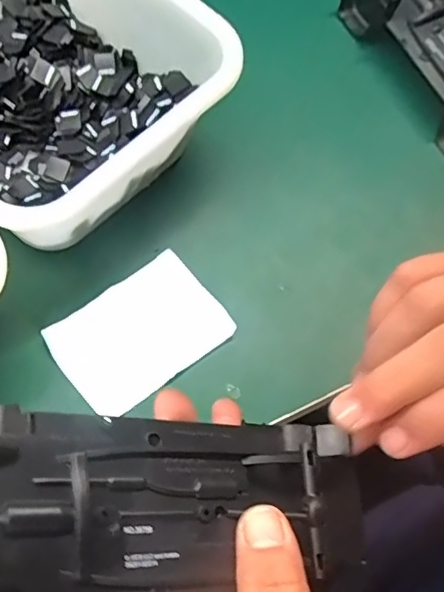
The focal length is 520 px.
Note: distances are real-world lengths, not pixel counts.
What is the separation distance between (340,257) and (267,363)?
90 mm

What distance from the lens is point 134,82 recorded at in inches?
15.56

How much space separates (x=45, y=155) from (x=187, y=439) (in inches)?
9.95

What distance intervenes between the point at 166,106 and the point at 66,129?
6.8cm

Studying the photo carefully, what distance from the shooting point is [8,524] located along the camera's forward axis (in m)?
0.134

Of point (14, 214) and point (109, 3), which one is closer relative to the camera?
point (14, 214)

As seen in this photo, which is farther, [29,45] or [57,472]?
[29,45]

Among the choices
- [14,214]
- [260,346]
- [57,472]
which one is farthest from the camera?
[260,346]

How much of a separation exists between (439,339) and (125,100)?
0.272 metres

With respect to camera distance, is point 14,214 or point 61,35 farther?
point 61,35

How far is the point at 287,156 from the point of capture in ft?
1.347

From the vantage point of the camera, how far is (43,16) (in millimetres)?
410

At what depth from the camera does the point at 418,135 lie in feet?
1.393

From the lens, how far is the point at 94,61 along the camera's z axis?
406 millimetres

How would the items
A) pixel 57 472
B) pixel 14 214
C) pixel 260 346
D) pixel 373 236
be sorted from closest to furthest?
1. pixel 57 472
2. pixel 14 214
3. pixel 260 346
4. pixel 373 236

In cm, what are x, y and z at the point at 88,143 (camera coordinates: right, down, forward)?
(-9.0, -8.9, 37.6)

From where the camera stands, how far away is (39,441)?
153mm

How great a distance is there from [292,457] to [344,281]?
0.181 m

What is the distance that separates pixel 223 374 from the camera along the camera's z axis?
313 millimetres

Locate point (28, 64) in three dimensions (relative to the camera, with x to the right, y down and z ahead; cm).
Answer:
(-13.2, -14.2, 39.4)

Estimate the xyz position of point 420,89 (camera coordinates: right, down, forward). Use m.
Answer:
(0.130, -0.124, 0.428)

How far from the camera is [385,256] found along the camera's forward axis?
1.222 feet

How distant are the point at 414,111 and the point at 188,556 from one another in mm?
363
